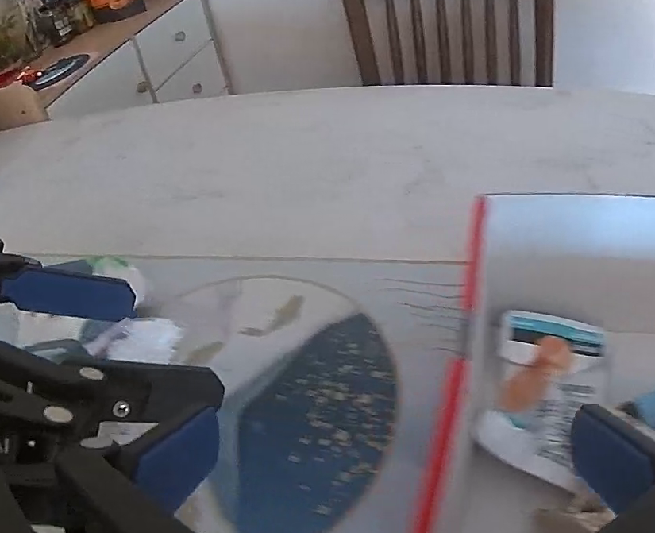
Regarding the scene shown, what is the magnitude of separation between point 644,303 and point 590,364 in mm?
53

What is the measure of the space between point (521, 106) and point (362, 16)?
72.9 cm

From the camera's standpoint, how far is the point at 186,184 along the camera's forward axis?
2.017 feet

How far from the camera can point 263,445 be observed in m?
0.357

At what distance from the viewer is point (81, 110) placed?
0.979 meters

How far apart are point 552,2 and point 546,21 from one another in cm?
4.3

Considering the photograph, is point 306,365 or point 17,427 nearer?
point 17,427

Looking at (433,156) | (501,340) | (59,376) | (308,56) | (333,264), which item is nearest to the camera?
(59,376)

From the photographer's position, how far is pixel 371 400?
14.34 inches

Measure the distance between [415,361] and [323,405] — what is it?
0.067 m

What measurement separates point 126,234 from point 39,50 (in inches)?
34.19

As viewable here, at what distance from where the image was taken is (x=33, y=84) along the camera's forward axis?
3.211ft

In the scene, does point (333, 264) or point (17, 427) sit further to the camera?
point (333, 264)

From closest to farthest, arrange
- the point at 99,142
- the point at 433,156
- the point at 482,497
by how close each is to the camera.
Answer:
the point at 482,497 < the point at 433,156 < the point at 99,142

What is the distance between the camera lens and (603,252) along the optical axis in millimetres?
313

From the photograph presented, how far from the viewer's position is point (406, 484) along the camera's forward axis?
1.035 ft

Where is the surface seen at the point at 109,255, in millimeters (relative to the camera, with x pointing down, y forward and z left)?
(-11, 553, 215)

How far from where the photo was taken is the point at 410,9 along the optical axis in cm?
119.1

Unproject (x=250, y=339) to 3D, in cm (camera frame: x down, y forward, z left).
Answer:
(5.3, 42.8, 5.7)

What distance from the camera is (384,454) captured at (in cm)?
33.3

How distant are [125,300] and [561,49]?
48.13 inches

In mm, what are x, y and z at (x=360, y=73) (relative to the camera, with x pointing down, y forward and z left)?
(-441, 1302, -70)

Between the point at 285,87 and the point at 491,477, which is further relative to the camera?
the point at 285,87
